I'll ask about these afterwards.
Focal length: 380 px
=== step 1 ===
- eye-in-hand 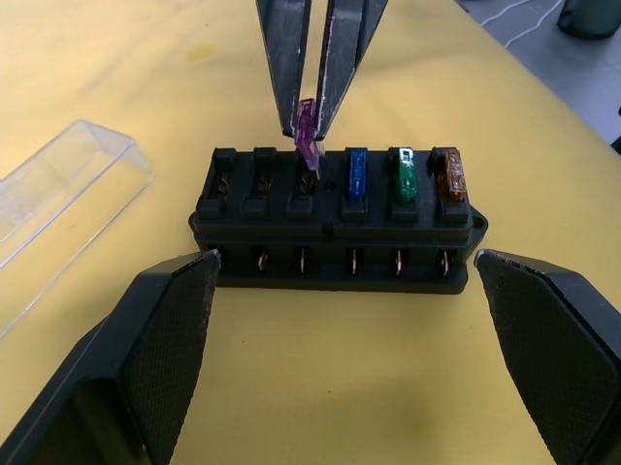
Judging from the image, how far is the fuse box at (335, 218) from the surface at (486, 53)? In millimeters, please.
182 millimeters
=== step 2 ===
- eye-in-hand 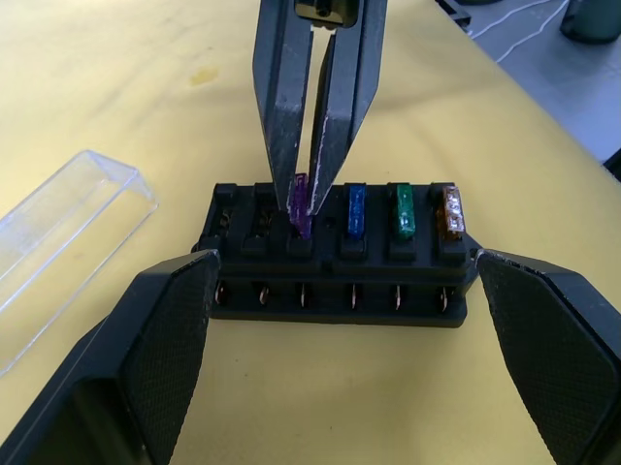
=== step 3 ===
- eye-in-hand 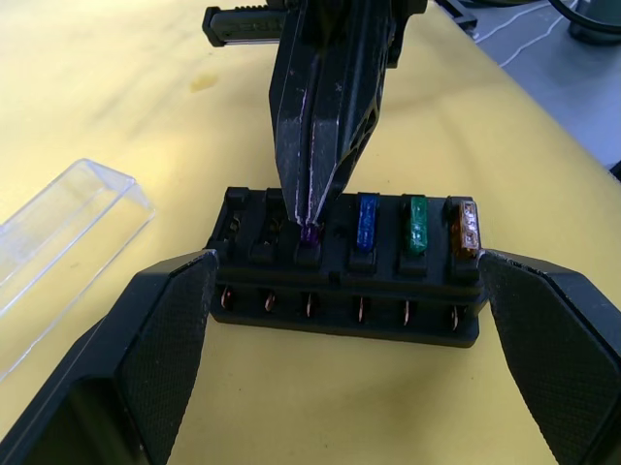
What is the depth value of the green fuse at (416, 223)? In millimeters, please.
125 millimeters
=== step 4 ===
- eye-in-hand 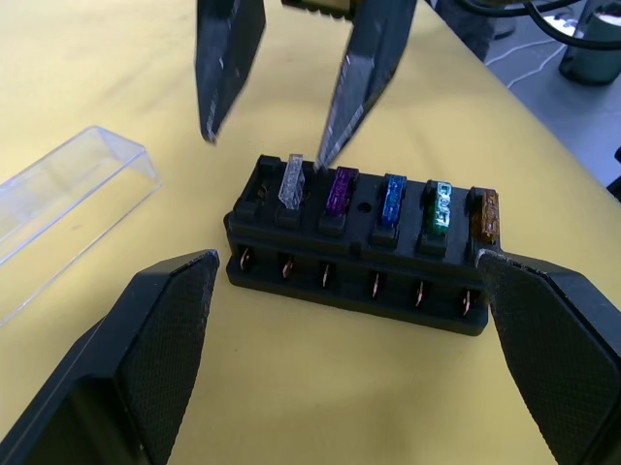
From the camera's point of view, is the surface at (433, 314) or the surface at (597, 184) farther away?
the surface at (597, 184)
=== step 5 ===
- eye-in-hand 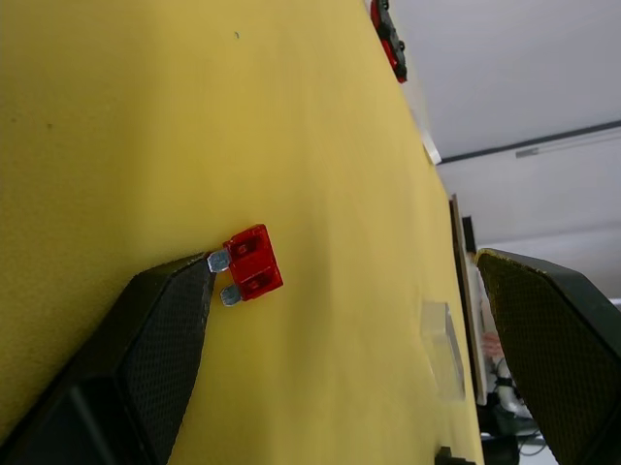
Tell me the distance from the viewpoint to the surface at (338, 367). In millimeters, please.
162 millimeters
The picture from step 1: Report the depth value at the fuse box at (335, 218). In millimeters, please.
133 millimeters
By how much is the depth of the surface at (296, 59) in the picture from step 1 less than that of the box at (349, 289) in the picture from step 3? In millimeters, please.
25 millimeters
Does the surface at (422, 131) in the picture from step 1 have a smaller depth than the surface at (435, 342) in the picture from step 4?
no
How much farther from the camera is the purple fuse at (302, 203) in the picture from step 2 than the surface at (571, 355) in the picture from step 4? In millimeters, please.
59 millimeters
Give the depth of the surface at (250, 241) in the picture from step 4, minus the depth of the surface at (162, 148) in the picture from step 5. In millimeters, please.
45 millimeters
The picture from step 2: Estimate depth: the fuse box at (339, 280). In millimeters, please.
132 millimeters
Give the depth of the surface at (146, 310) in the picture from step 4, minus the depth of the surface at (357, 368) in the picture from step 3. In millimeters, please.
-68 millimeters
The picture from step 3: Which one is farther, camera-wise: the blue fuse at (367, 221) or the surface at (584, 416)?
the blue fuse at (367, 221)
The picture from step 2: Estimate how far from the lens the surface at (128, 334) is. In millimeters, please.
61 millimeters
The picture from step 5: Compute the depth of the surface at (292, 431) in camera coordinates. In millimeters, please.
123 millimeters
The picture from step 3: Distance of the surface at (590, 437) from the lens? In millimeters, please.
62 millimeters
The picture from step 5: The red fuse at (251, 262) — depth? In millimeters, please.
106 millimeters
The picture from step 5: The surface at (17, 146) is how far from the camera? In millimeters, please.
65 millimeters
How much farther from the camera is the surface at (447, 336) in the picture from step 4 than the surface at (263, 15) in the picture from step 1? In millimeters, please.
37 millimeters
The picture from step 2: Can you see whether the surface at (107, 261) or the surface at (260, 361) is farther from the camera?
the surface at (107, 261)
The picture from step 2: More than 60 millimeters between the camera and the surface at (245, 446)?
yes
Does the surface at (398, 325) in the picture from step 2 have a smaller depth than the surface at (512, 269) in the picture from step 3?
no
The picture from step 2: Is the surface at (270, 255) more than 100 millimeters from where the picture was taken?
yes
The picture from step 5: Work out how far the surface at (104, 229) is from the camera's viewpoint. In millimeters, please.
77 millimeters
